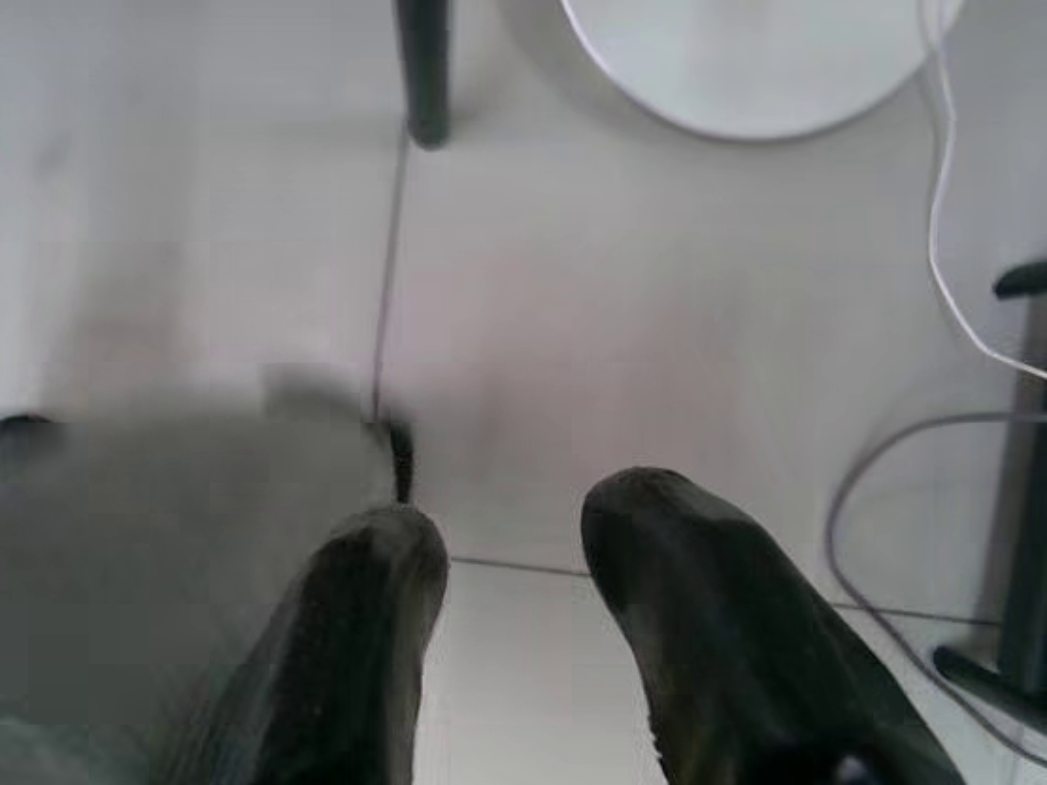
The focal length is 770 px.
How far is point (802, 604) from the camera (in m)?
0.066
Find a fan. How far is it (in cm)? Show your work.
Pixel: (755, 57)
Endpoints: (598, 70), (915, 70)
Apparent size = 915 − 598 = 317 px
Real size ≈ 24.6 cm
Distance from the camera = focal length × real size / apparent size = 770 × 24.6 / 317 = 59.8 cm
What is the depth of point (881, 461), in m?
0.631
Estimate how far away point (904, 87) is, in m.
0.592
